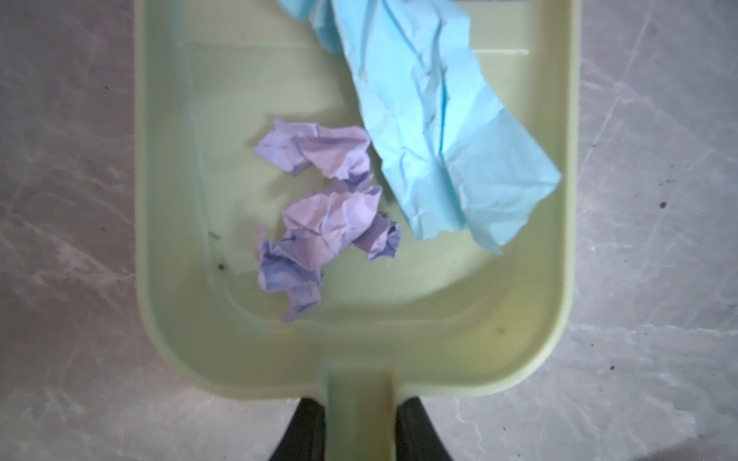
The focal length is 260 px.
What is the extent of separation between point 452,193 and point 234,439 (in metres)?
0.15

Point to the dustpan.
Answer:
(153,239)

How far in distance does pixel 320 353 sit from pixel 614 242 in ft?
0.43

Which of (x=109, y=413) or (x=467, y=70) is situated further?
(x=109, y=413)

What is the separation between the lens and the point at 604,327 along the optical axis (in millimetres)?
121

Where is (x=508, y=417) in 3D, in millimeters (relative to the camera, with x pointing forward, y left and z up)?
(130, -75, -91)

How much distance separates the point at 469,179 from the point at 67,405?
0.672 feet

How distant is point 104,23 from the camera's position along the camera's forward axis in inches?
3.71

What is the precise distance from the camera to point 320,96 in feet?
0.30

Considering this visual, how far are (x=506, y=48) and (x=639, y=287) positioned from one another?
0.12m

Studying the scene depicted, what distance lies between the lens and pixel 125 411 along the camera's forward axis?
0.416 feet

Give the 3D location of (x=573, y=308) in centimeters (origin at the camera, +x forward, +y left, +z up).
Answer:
(11.9, -9.9, -3.6)

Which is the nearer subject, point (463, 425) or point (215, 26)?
point (215, 26)

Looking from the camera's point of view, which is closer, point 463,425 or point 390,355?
point 390,355

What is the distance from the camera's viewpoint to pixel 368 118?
0.08 metres

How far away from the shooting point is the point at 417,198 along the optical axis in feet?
0.27

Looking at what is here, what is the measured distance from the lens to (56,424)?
128mm

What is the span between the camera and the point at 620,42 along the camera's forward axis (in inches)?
3.84
